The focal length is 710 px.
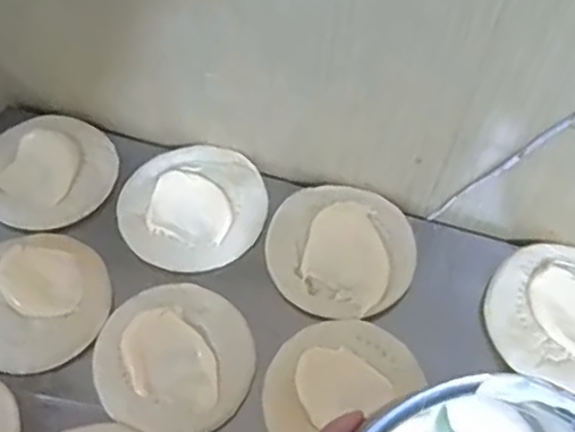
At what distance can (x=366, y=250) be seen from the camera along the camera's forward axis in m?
0.710

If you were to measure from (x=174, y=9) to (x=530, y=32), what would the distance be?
1.049ft

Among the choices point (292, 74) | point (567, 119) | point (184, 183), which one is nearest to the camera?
point (567, 119)

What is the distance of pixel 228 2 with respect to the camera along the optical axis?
0.629m

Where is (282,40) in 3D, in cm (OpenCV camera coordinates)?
(-0.4, -15.8, 63.7)

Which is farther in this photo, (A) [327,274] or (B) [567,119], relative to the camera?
(A) [327,274]

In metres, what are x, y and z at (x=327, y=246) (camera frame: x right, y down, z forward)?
(0.040, 0.031, 0.715)

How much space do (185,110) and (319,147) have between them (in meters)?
0.151

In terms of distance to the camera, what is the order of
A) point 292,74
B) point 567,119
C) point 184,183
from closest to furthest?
1. point 567,119
2. point 292,74
3. point 184,183

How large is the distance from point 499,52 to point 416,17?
2.77 inches

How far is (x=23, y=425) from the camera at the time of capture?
2.031ft

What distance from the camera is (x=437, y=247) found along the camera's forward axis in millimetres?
783

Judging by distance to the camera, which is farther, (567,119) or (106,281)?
(106,281)

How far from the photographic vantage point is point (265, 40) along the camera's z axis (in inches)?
25.36

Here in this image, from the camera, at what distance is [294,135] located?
0.732m

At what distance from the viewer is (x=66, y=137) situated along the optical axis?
0.762 meters

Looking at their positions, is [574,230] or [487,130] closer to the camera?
[487,130]

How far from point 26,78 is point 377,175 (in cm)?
40.4

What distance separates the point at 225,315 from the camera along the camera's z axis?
2.218 ft

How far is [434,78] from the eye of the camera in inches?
23.84

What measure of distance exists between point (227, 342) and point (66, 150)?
0.917 ft

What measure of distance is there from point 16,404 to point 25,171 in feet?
0.818

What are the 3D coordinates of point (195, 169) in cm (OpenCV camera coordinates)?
(-10.0, -5.0, 76.4)
